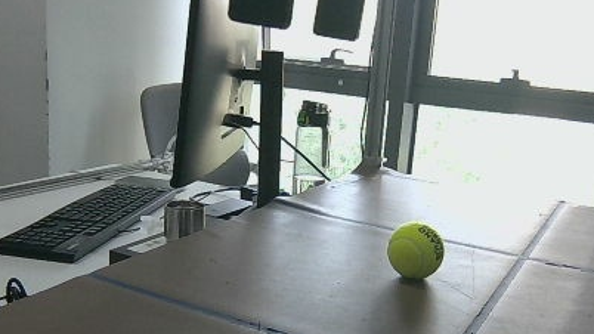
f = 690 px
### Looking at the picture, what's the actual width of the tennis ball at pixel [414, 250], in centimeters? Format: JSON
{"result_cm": 6.5}

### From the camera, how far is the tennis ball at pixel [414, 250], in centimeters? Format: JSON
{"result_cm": 79.8}

